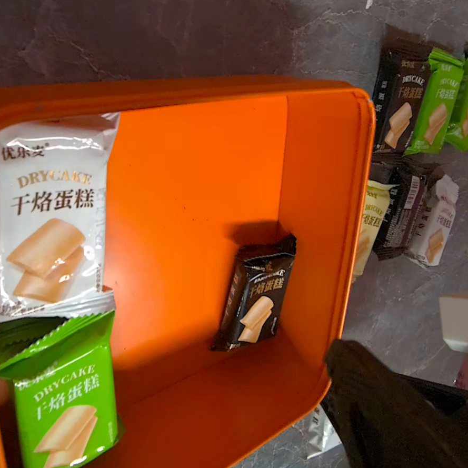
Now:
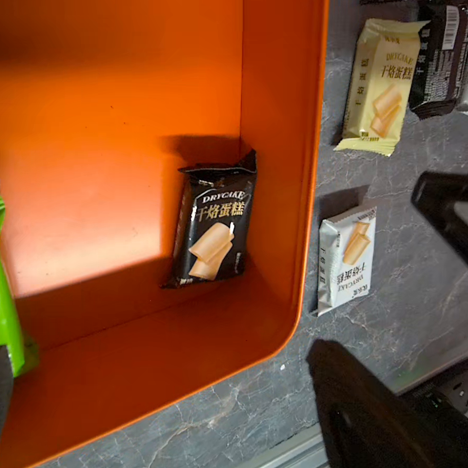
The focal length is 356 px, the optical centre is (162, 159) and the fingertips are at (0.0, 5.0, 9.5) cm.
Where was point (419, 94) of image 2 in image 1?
[382, 239]
